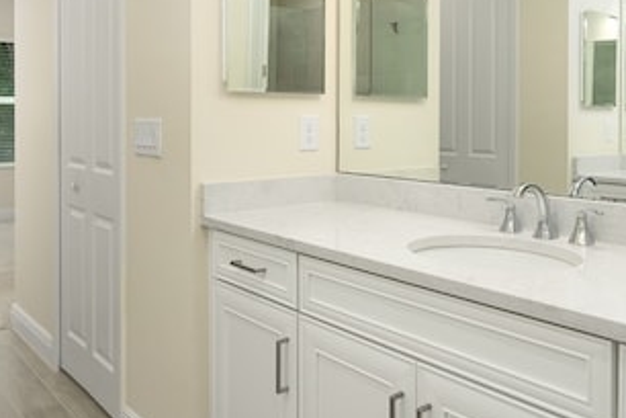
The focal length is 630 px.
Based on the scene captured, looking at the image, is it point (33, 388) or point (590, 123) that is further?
point (33, 388)

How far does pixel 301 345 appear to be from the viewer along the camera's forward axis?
1.65 meters

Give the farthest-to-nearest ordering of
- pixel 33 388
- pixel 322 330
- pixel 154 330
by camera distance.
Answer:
pixel 33 388, pixel 154 330, pixel 322 330

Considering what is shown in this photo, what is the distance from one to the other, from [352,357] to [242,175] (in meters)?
0.82

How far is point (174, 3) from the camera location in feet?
6.62

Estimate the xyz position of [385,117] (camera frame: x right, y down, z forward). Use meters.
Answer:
(0.27, -0.33, 2.22)

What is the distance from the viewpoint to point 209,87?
6.54 ft

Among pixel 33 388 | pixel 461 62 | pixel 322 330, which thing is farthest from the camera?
pixel 33 388

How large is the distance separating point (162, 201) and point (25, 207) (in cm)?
183

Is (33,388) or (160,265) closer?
(160,265)

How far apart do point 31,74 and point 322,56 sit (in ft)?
6.32

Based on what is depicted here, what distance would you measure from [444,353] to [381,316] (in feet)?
0.62

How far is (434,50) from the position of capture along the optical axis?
79.8 inches

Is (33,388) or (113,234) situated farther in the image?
(33,388)

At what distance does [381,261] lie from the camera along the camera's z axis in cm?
137

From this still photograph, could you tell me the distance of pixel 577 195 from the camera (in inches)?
63.5

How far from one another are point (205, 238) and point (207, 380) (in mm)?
442

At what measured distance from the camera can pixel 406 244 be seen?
157 cm

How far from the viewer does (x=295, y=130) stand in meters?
2.22

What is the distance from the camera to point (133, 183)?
2353mm

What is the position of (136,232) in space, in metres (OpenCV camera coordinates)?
(-0.62, 0.07, 2.36)

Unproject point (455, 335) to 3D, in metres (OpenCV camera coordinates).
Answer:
(0.28, 0.24, 1.24)

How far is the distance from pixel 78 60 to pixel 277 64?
3.80ft
